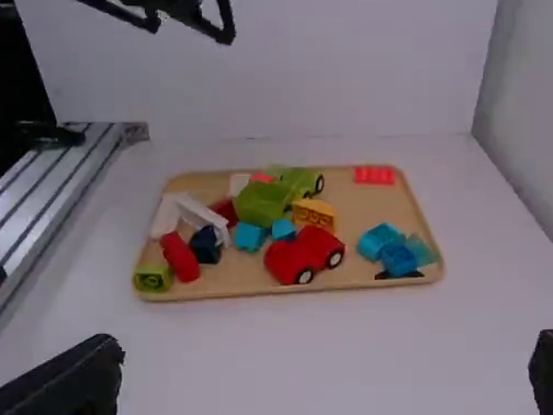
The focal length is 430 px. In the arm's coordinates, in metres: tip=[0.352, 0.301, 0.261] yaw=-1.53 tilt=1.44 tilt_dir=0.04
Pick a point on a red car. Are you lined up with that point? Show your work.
Red car: pixel (294, 261)
Spot straight below the gripper: below the picture
Offset right in the picture: about -0.035 m
Offset up in the picture: about 0.322 m
Picture right, in the arm's axes = (cos(yaw), sin(yaw)) = (cos(-1.53), sin(-1.53)) = (0.041, -0.999)
Picture up, in the arm's axes = (-sin(yaw), cos(yaw)) = (0.999, 0.041)
Move = offset right * picture right + offset up * picture up = -0.035 * (0.041, -0.999) + 0.322 * (0.999, 0.041) = (0.320, 0.048) m
Target = tip + move = (0.352, 0.301) + (0.320, 0.048) = (0.672, 0.349) m
Distance to move = sqrt(0.320^2 + 0.048^2) = 0.324 m
Lined up (within 0.02 m)? 0.324 >= 0.02, so no
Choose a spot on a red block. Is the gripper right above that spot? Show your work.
Red block: pixel (179, 256)
Spot straight below the gripper: below the picture
Offset right in the picture: about -0.170 m
Offset up in the picture: about 0.321 m
Picture right, in the arm's axes = (cos(yaw), sin(yaw)) = (cos(-1.53), sin(-1.53)) = (0.041, -0.999)
Picture up, in the arm's axes = (-sin(yaw), cos(yaw)) = (0.999, 0.041)
Move = offset right * picture right + offset up * picture up = -0.170 * (0.041, -0.999) + 0.321 * (0.999, 0.041) = (0.314, 0.183) m
Target = tip + move = (0.352, 0.301) + (0.314, 0.183) = (0.666, 0.484) m
Distance to move = sqrt(0.314^2 + 0.183^2) = 0.363 m
Lined up (within 0.02 m)? 0.363 >= 0.02, so no
